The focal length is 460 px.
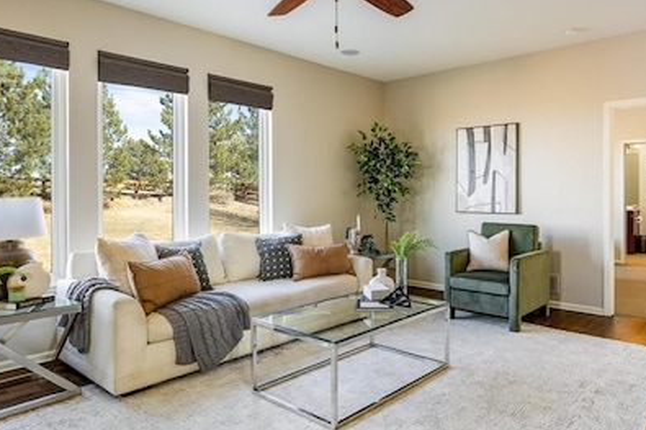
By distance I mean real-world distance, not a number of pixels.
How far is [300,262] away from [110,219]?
158 centimetres

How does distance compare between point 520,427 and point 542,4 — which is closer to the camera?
point 520,427

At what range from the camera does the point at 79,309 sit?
311cm

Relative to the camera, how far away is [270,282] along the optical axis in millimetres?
4208

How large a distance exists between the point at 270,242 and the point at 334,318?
5.17 feet

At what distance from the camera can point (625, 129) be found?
6.94 meters

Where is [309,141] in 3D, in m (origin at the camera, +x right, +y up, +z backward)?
(-0.12, 0.87, -5.46)

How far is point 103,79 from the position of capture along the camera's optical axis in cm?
399

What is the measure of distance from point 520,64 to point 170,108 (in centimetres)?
362

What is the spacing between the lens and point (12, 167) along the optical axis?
3.70 m

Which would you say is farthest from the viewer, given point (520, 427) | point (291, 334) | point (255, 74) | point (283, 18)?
point (255, 74)

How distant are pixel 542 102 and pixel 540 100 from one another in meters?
0.03

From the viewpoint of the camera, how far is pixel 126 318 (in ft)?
9.95

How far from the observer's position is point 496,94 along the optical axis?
198 inches

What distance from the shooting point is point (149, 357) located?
3.13 metres

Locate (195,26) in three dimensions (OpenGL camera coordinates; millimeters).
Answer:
(-1146, 1753, -4451)

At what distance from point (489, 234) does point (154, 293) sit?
3.26 m

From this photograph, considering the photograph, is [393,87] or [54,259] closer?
[54,259]

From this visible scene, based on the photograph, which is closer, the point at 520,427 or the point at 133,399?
the point at 520,427

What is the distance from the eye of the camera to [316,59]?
5.34m

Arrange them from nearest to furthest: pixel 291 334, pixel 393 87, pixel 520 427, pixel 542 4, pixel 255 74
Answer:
pixel 520 427 → pixel 291 334 → pixel 542 4 → pixel 255 74 → pixel 393 87

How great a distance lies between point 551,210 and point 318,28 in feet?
9.84

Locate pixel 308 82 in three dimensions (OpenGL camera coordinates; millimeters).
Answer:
(-142, 1547, -5405)
